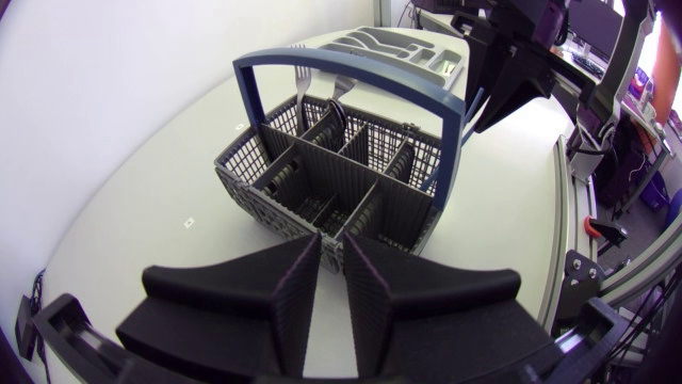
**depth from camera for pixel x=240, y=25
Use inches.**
about 24.6 in

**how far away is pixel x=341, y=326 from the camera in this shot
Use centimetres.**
about 22.6 cm

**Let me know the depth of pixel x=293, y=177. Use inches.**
about 10.5 in

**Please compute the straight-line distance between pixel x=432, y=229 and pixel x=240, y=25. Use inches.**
about 30.7 in

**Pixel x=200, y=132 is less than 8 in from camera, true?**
no

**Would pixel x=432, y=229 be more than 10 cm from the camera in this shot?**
yes

